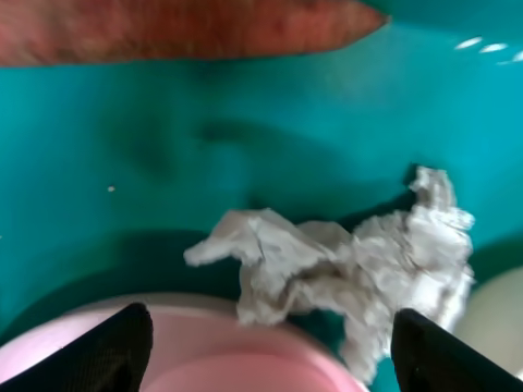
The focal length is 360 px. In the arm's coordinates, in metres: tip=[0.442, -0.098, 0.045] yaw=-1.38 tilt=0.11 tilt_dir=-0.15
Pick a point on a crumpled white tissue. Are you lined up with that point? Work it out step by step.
Crumpled white tissue: pixel (360, 261)
Where the gripper would land: (268, 284)
Offset right in the image: about 0.030 m
Offset up in the image: about 0.006 m
Image right, in the arm's axes = (cos(yaw), sin(yaw)) = (cos(-1.38), sin(-1.38)) = (0.190, -0.982)
Image up, in the arm's axes = (-sin(yaw), cos(yaw)) = (0.982, 0.190)
Move = offset right * image right + offset up * image up = 0.030 * (0.190, -0.982) + 0.006 * (0.982, 0.190) = (0.012, -0.028) m
New position = tip + move = (0.442, -0.098) + (0.012, -0.028) = (0.454, -0.126) m
Length of the move = sqrt(0.012^2 + (-0.028)^2) = 0.030 m
Lined up (within 0.02 m)? 0.030 >= 0.02, so no
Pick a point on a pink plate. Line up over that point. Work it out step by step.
Pink plate: pixel (230, 354)
Where the gripper would land: (268, 284)
Offset right in the image: about -0.013 m
Offset up in the image: about -0.033 m
Image right, in the arm's axes = (cos(yaw), sin(yaw)) = (cos(-1.38), sin(-1.38)) = (0.190, -0.982)
Image up, in the arm's axes = (-sin(yaw), cos(yaw)) = (0.982, 0.190)
Move = offset right * image right + offset up * image up = -0.013 * (0.190, -0.982) + (-0.033) * (0.982, 0.190) = (-0.035, 0.006) m
New position = tip + move = (0.442, -0.098) + (-0.035, 0.006) = (0.407, -0.092) m
Length of the move = sqrt((-0.035)^2 + 0.006^2) = 0.036 m
Lined up to begin with (within 0.02 m)? 0.036 >= 0.02, so no
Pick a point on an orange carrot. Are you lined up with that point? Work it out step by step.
Orange carrot: pixel (143, 27)
Where the gripper would land: (268, 284)
Offset right in the image: about -0.031 m
Offset up in the image: about 0.073 m
Image right, in the arm's axes = (cos(yaw), sin(yaw)) = (cos(-1.38), sin(-1.38)) = (0.190, -0.982)
Image up, in the arm's axes = (-sin(yaw), cos(yaw)) = (0.982, 0.190)
Move = offset right * image right + offset up * image up = -0.031 * (0.190, -0.982) + 0.073 * (0.982, 0.190) = (0.066, 0.044) m
New position = tip + move = (0.442, -0.098) + (0.066, 0.044) = (0.508, -0.054) m
Length of the move = sqrt(0.066^2 + 0.044^2) = 0.079 m
Lined up (within 0.02 m)? 0.079 >= 0.02, so no
